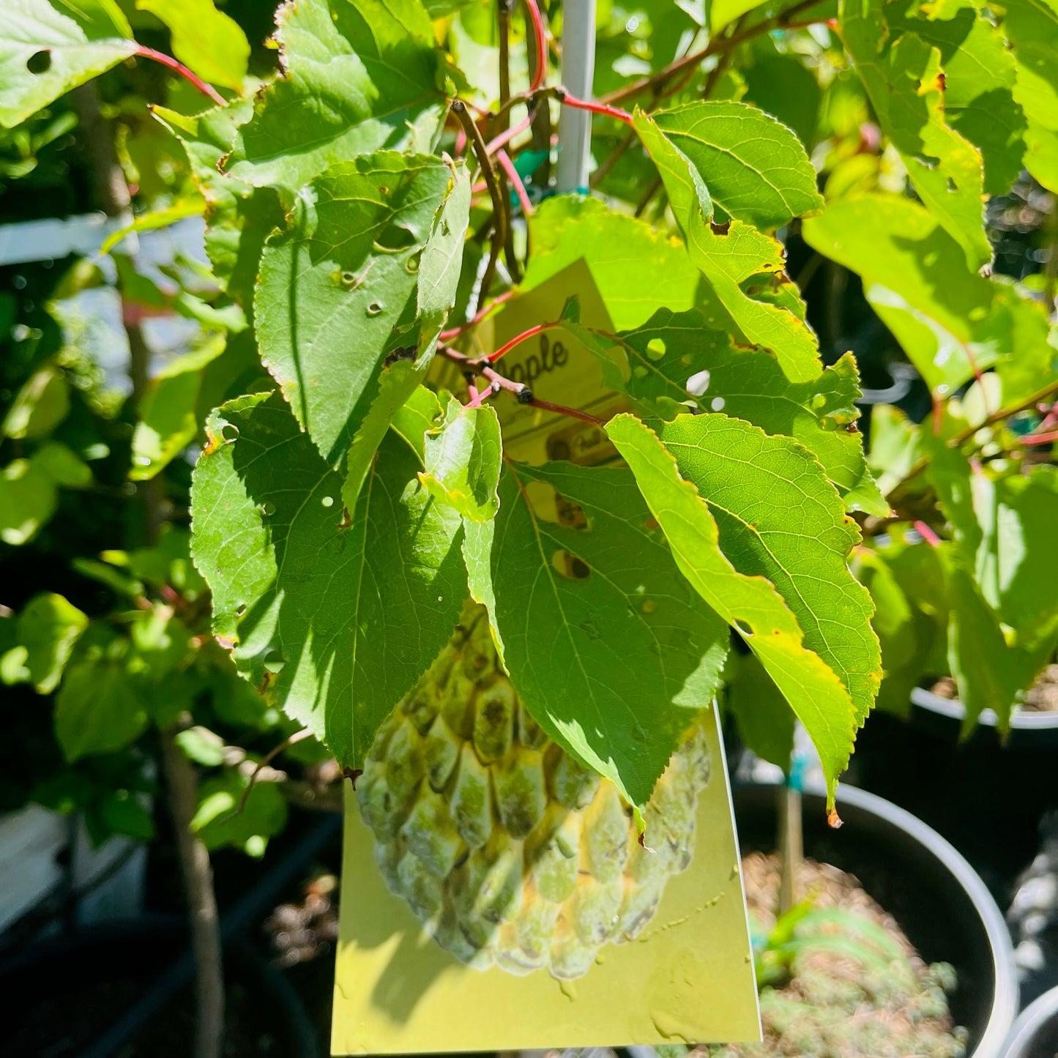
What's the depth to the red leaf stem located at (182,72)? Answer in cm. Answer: Roughly 31.2 centimetres.
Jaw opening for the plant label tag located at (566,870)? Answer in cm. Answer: Roughly 9.9 centimetres.
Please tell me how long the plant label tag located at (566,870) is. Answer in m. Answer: Roughly 0.198 metres.
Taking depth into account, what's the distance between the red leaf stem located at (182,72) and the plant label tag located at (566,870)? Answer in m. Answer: Roughly 0.222 metres.
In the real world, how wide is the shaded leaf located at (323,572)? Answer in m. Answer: Roughly 0.056 metres.
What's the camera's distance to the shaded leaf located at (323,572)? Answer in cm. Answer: Roughly 27.4 centimetres.
